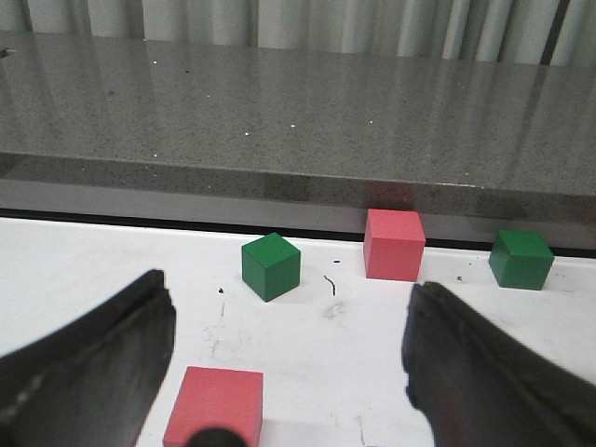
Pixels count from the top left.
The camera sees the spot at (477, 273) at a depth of 55.3 centimetres.
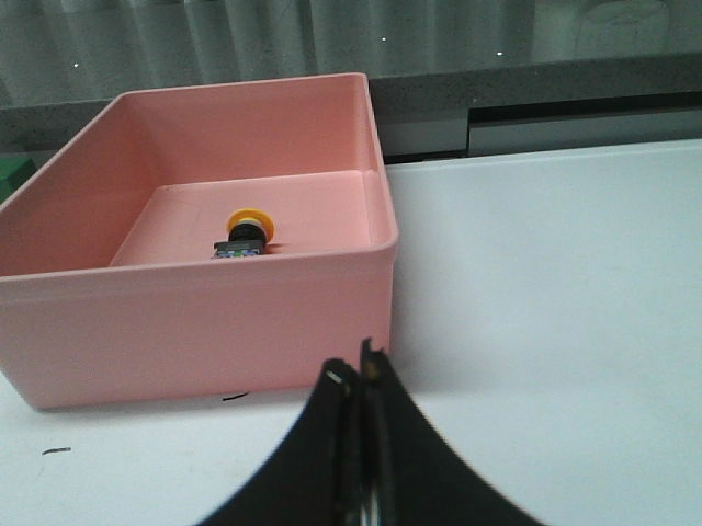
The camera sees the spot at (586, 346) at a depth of 34.3 centimetres.
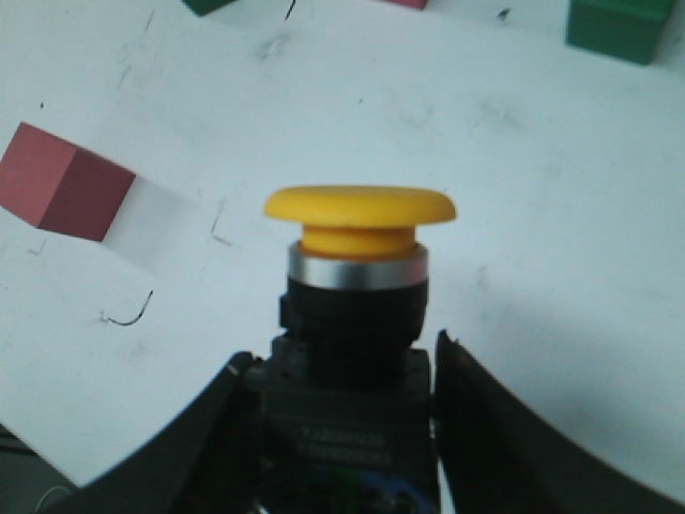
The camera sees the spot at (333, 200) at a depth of 9.1 centimetres.
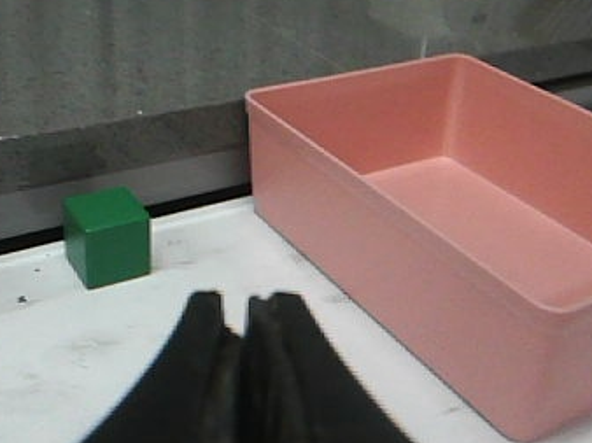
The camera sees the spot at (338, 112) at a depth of 72.2 centimetres.
